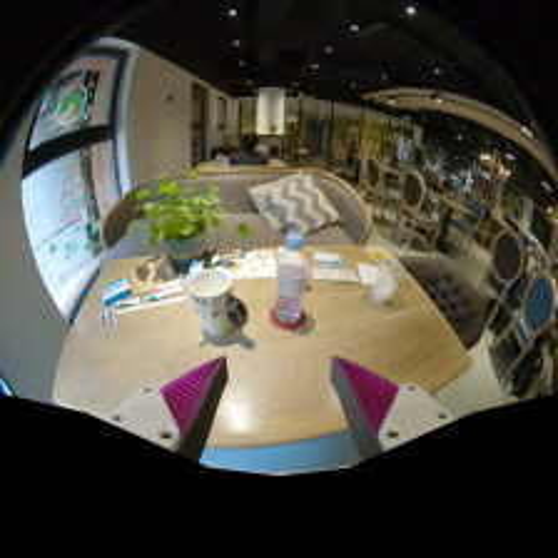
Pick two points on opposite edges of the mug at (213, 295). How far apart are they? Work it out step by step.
Actual span: about 13.6 cm
Edge pixels: (203, 273), (230, 330)
Span in the image = sqrt((230 - 203)^2 + (330 - 273)^2) = 63 px
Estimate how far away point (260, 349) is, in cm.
44.9
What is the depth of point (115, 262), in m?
0.68
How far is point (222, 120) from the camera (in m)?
4.54
